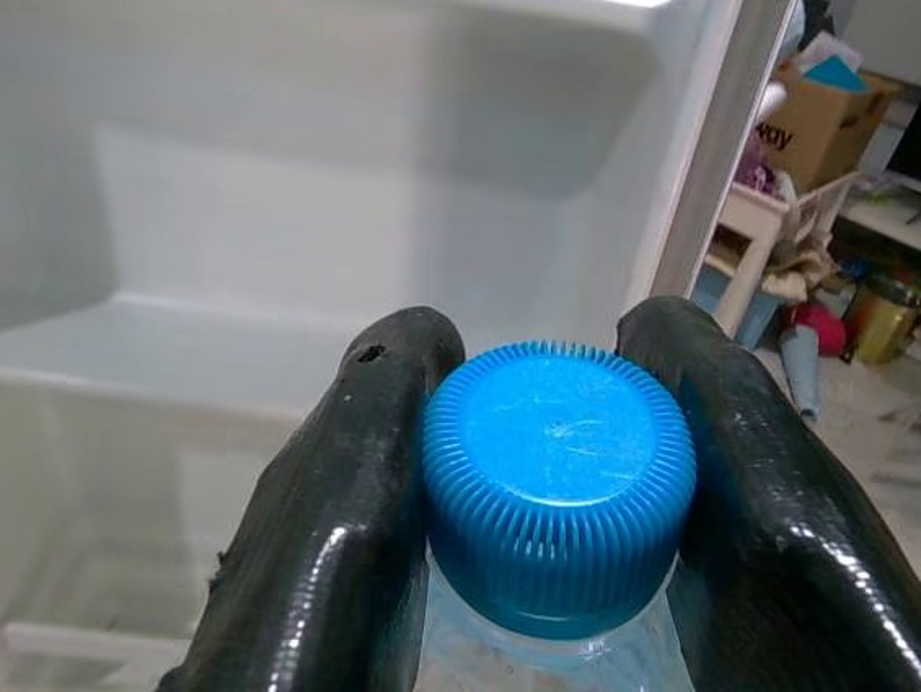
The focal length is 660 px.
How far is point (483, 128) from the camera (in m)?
0.30
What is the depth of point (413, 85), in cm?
29.2
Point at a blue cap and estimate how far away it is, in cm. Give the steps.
Location: (558, 451)
Opposite edges: (559, 345), (559, 638)
Size in pixels = 638 - 345 = 293 px
True size ≈ 3.3 cm
Depth = focal length · true size / size in pixels = 660 · 3.3 / 293 = 7.4 cm
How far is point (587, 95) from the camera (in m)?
0.28
